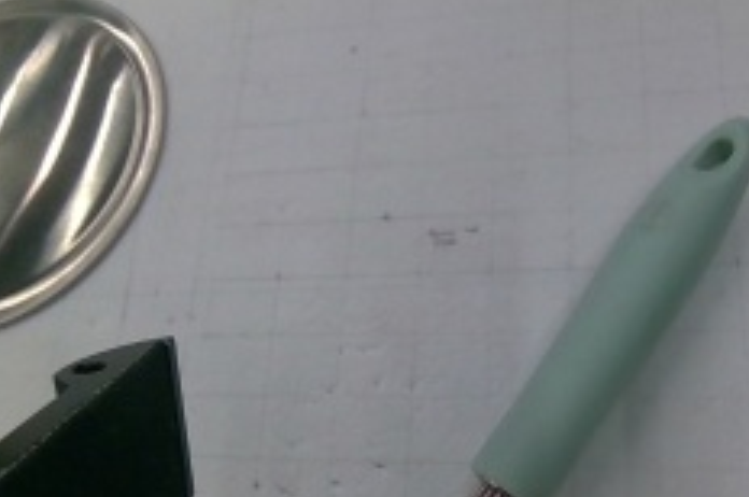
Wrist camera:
Operator: Which is nearer to the camera, would you say: the metal stand at x=1, y=146 or the pale green handle? Answer in a sentence.
Robot: Looking at the metal stand at x=1, y=146 and the pale green handle, the camera sits closer to the pale green handle.
Operator: Is the width of the pale green handle above 1.1 cm?
Robot: Yes
Operator: Straight-line distance, the metal stand at x=1, y=146 to the pale green handle at x=666, y=240? Answer in a sentence.
Robot: The metal stand at x=1, y=146 and the pale green handle at x=666, y=240 sit about 24.1 cm from each other.
